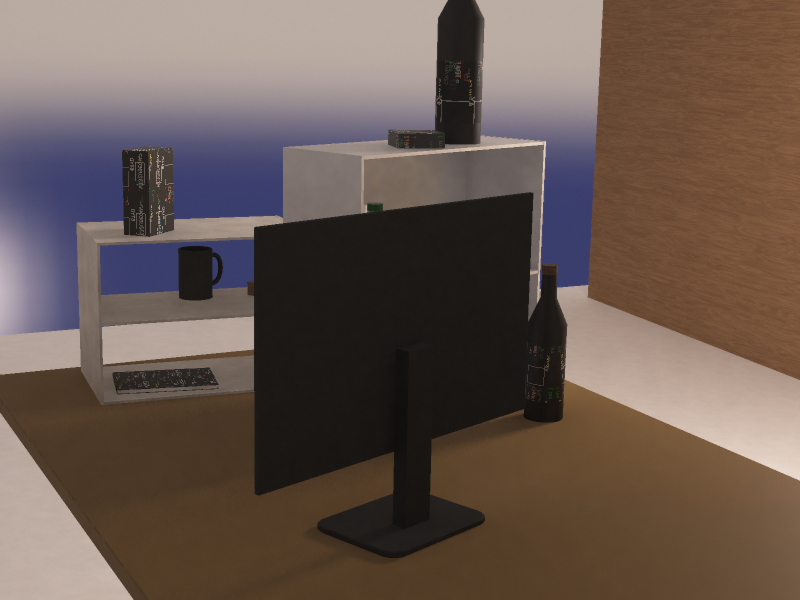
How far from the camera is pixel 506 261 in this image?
2.03m

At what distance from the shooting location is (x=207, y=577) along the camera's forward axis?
1.74m

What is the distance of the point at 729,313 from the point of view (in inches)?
260.75

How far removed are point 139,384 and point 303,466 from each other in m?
0.95

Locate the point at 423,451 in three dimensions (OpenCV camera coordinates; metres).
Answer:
(0.035, 0.224, 1.907)

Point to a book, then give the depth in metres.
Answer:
(164,380), 2.652 metres

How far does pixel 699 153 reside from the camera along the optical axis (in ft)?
22.27

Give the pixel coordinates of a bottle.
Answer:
(546, 354)

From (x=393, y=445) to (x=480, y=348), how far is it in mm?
227

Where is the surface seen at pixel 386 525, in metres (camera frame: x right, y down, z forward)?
(-0.020, 0.335, 1.914)

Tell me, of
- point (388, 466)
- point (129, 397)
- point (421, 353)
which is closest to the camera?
point (421, 353)

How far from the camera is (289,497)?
2048 mm

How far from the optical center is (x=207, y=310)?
2.62 meters

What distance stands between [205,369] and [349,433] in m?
0.99

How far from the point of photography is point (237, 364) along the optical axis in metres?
2.83

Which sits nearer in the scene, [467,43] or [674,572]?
[674,572]

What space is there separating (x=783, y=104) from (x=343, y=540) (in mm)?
4841

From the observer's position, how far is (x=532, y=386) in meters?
2.47

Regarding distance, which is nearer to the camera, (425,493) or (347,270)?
(347,270)
